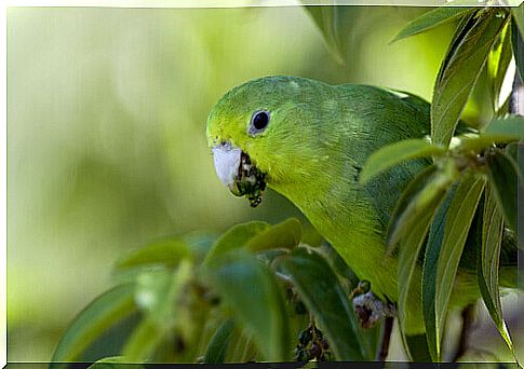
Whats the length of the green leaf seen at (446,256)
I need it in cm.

4

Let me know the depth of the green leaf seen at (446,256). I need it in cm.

28

